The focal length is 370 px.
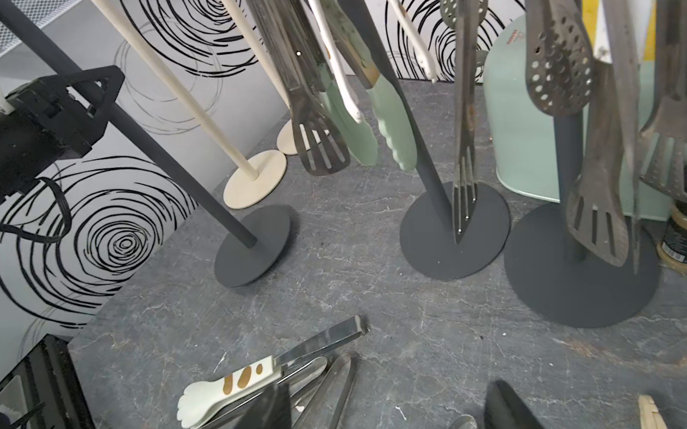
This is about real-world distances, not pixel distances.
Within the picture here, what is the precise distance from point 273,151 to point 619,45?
68.0 centimetres

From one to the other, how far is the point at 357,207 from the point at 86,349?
1.628 ft

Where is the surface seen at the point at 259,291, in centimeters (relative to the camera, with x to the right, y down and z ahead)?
(-11.7, 10.2, 54.9)

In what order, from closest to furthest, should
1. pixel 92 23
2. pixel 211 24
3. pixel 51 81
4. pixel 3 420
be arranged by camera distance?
pixel 51 81 < pixel 3 420 < pixel 92 23 < pixel 211 24

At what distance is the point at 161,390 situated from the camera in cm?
52.8

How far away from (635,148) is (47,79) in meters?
0.45

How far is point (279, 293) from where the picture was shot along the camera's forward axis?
528 millimetres

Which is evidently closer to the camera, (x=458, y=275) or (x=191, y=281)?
(x=458, y=275)

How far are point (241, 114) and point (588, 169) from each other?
783 mm

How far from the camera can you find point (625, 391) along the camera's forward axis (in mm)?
280

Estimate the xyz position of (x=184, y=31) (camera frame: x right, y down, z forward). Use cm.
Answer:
(-30.9, -33.8, 74.3)

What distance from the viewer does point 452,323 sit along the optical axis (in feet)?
1.26

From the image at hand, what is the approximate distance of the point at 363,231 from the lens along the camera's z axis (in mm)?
520

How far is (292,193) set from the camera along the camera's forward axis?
65.1 cm

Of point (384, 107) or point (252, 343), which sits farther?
point (252, 343)

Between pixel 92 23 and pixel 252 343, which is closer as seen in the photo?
pixel 252 343

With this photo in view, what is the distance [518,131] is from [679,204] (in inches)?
5.60

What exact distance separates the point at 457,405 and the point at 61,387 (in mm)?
607

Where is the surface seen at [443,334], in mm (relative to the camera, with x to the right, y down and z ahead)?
(107, 117, 381)

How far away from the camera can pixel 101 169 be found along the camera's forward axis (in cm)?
72.1

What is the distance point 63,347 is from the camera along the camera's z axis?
0.72 metres

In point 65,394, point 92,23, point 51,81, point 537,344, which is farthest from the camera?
point 92,23

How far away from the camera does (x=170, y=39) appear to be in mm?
732
